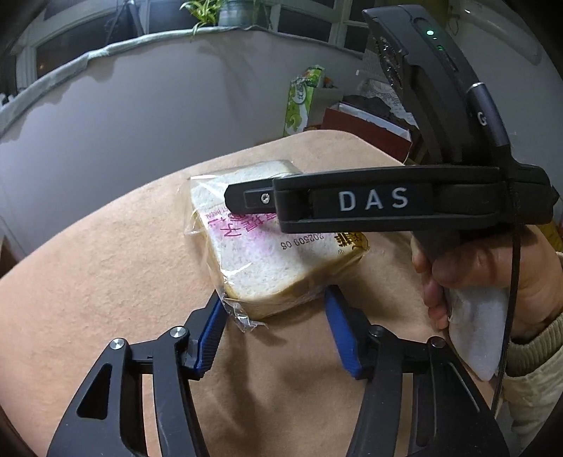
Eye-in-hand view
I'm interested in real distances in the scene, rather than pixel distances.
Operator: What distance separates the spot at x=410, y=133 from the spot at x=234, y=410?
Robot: 34.0 inches
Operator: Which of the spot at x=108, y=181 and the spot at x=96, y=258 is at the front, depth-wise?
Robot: the spot at x=96, y=258
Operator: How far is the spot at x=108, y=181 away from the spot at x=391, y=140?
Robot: 34.0 inches
